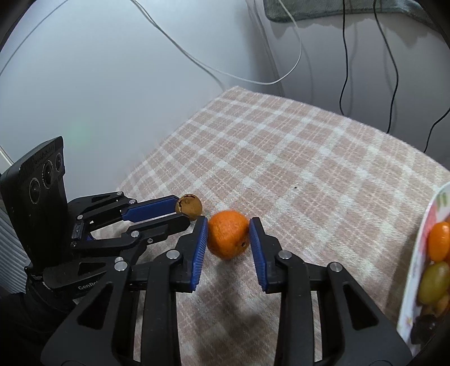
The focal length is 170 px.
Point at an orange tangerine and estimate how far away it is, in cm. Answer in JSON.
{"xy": [228, 239], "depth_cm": 11.5}
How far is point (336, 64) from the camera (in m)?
0.260
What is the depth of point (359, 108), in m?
0.294
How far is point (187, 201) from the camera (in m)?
0.152
